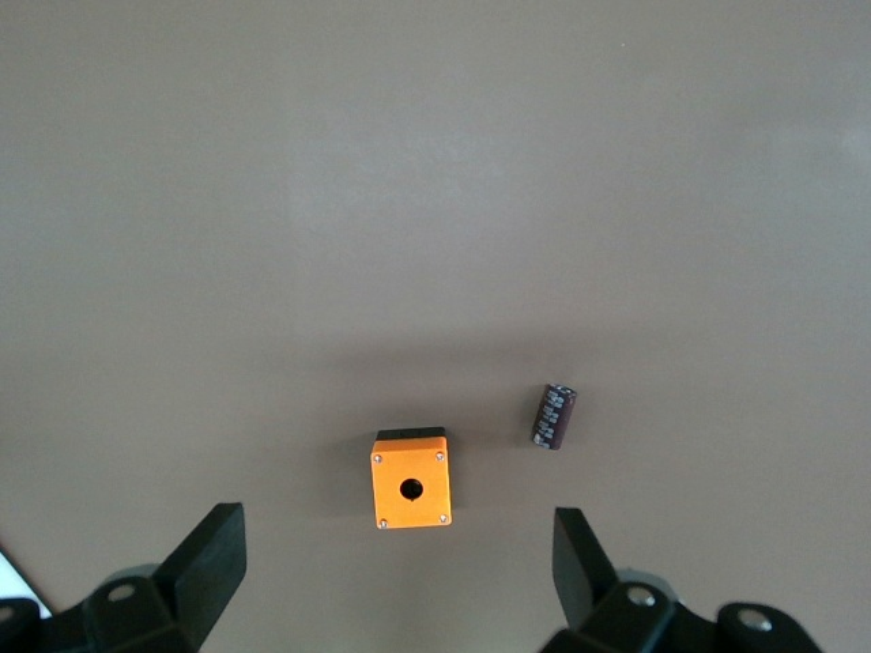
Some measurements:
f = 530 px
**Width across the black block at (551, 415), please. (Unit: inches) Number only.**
1.3

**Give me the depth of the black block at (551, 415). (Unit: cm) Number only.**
52.5

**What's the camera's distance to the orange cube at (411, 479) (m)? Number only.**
0.503

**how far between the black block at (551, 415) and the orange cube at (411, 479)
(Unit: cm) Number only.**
15.2

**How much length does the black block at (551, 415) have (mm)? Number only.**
66

